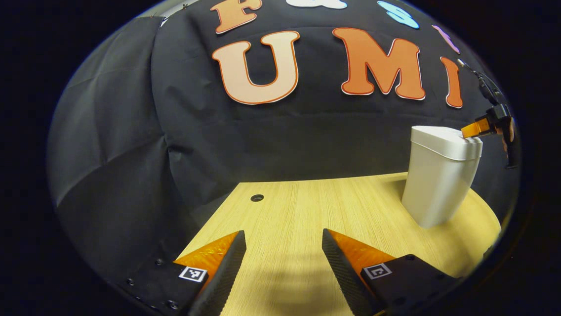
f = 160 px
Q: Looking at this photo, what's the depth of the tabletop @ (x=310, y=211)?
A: roughly 46.3 centimetres
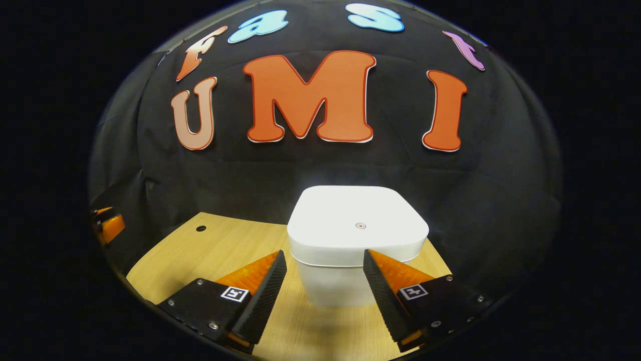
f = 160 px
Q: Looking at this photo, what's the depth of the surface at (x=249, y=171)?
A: roughly 49.2 centimetres
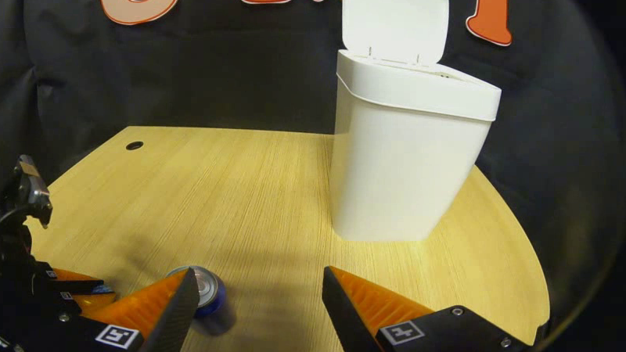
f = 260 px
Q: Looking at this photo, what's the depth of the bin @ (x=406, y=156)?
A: roughly 26.6 centimetres
